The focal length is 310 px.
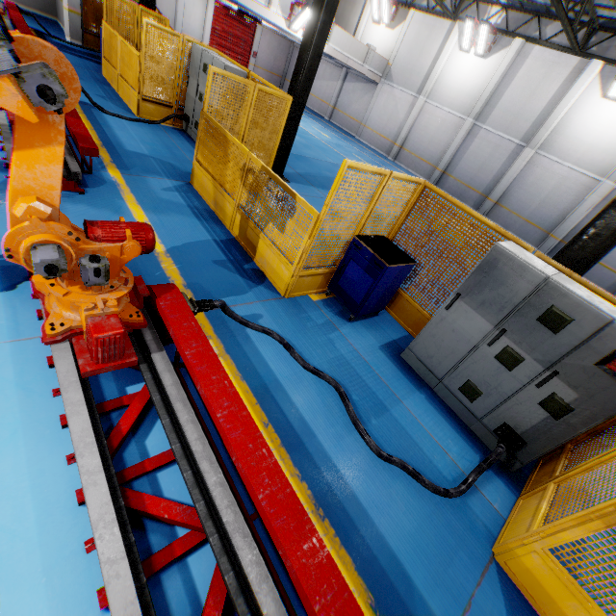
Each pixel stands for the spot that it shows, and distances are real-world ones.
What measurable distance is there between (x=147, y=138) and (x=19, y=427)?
26.0 ft

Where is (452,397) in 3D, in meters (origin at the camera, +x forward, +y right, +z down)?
(4.50, 2.12, 1.30)

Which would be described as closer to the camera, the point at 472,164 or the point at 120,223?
the point at 120,223

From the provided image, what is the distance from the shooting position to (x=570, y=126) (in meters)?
15.5

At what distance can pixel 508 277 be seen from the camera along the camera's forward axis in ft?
12.3

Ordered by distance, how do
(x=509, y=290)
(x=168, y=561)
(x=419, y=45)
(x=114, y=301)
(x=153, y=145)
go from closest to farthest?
(x=168, y=561) < (x=114, y=301) < (x=509, y=290) < (x=153, y=145) < (x=419, y=45)

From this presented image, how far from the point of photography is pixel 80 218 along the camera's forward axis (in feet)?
15.1

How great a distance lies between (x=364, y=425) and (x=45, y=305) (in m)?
3.51

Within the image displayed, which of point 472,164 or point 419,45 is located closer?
point 472,164

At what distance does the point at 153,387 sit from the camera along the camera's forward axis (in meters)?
2.77

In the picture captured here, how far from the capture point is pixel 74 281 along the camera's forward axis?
8.87ft

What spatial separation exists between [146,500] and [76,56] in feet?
51.7

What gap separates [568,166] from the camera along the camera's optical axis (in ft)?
51.7

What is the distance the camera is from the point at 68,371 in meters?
2.52

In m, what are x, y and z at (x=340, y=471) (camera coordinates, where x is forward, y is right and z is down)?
(3.18, 0.33, 1.68)

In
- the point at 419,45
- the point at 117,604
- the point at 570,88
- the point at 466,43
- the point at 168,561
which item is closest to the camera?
the point at 117,604

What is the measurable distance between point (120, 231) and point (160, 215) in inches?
120

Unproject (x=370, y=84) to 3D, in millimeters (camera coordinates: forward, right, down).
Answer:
(23438, 4724, -17029)

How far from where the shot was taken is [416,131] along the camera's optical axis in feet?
69.5

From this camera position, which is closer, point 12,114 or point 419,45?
point 12,114

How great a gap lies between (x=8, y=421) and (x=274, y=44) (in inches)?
1387

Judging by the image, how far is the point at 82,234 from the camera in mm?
2695

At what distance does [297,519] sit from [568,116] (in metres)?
21.8
